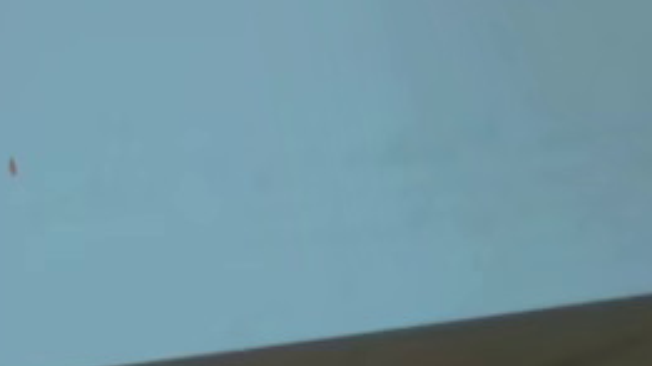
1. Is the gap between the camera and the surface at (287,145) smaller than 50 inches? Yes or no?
yes
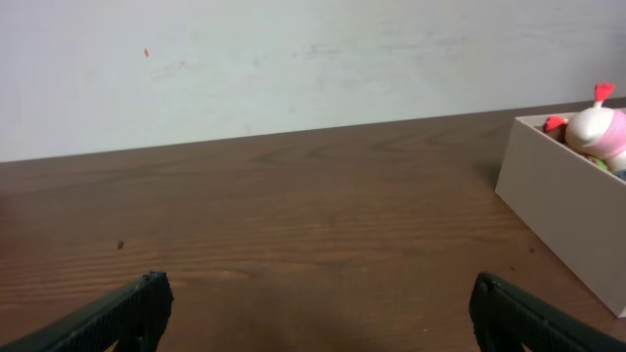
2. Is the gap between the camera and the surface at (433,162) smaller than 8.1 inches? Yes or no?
no
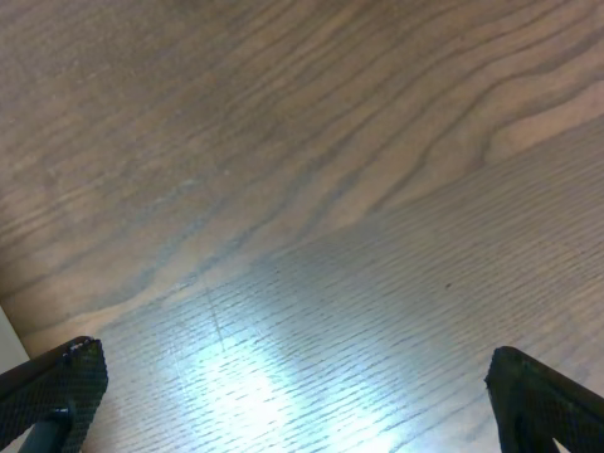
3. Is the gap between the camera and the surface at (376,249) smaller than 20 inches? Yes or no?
yes
